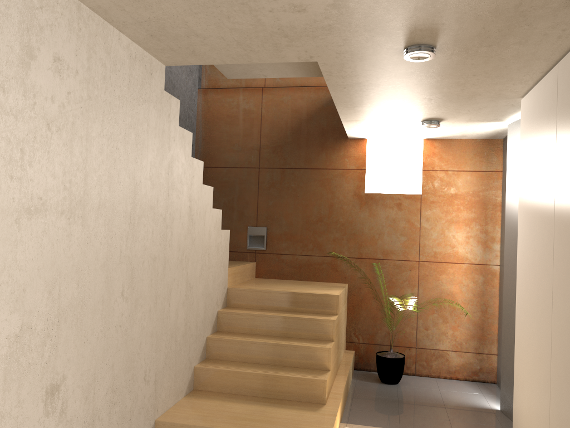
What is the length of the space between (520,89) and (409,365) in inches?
121

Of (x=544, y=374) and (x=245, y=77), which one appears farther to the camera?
(x=245, y=77)

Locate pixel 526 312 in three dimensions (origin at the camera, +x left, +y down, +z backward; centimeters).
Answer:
(-161, 65, -329)

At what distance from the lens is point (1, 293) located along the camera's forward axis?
191 centimetres

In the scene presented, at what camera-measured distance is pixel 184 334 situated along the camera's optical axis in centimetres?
368

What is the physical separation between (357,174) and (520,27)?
121 inches

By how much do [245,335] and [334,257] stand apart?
1.36 meters

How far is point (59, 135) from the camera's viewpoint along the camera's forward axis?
7.28 ft

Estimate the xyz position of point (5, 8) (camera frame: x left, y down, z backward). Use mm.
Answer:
(1066, -783, -1885)

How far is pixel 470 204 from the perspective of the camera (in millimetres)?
5180

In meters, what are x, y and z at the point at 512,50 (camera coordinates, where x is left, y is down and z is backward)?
(-1.25, -0.90, -2.71)

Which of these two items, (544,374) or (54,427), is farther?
(544,374)

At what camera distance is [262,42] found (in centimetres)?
275

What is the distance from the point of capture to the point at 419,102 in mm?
3871

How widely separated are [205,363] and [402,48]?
2.79 meters

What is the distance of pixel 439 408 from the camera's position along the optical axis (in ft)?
14.0

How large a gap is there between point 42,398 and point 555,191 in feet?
9.30

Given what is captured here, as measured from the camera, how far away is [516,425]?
344 cm

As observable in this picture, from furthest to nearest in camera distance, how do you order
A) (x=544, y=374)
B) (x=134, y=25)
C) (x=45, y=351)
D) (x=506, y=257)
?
(x=506, y=257) → (x=544, y=374) → (x=134, y=25) → (x=45, y=351)

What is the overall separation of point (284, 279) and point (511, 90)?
3079 mm

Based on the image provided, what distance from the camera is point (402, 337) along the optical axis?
5265mm

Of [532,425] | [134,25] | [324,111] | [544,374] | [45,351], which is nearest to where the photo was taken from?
[45,351]

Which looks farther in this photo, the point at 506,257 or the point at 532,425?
the point at 506,257
